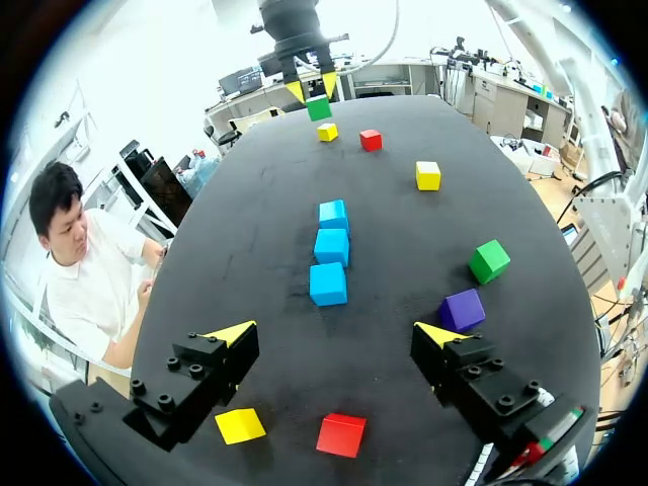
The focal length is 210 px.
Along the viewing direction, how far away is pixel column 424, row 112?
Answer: 45.2 cm
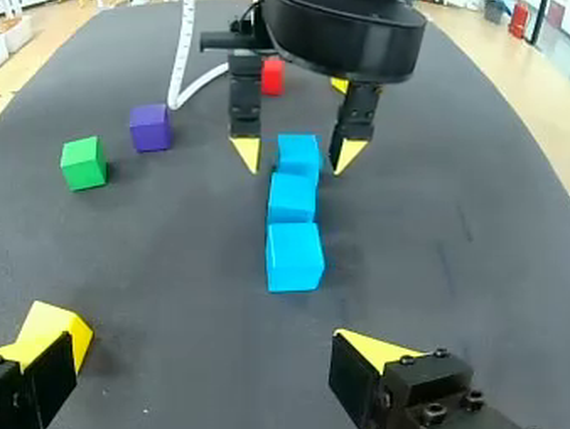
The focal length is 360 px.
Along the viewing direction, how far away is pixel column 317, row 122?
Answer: 33.4 cm
